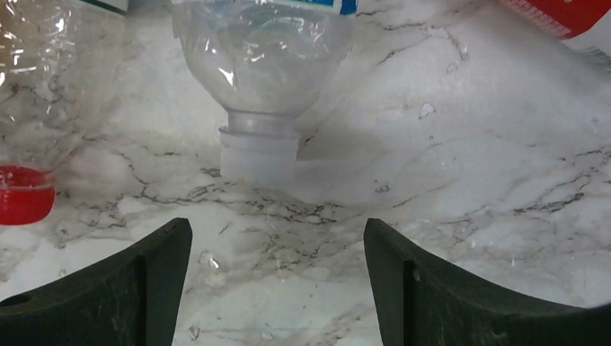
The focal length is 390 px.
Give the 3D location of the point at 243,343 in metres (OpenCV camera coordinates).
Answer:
(-0.034, 0.094, 0.212)

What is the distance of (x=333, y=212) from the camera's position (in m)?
0.193

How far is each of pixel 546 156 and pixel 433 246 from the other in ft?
0.213

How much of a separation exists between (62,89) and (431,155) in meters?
0.186

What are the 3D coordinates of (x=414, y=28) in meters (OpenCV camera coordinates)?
(0.048, -0.064, 0.173)

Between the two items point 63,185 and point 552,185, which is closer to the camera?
point 552,185

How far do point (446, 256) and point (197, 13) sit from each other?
15.4cm

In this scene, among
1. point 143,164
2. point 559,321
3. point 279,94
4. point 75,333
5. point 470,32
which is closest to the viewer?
point 559,321

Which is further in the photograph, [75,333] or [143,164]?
[143,164]

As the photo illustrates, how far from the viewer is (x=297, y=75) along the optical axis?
0.439 feet

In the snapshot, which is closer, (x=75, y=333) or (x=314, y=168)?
(x=75, y=333)

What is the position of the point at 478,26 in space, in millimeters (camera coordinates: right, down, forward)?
(75, -63, 171)

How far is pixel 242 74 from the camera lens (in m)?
0.129

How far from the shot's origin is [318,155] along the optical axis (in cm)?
18.8

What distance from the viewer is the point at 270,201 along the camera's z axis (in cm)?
19.5

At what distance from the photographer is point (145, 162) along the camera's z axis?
198 mm

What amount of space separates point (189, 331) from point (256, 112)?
0.463 feet

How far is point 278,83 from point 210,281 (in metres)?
0.122

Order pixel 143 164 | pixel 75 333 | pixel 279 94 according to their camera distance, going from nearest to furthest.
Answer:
pixel 75 333 < pixel 279 94 < pixel 143 164

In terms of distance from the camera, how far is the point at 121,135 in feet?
0.643

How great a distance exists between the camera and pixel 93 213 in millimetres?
206

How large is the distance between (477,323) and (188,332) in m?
0.190

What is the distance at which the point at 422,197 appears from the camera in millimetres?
187
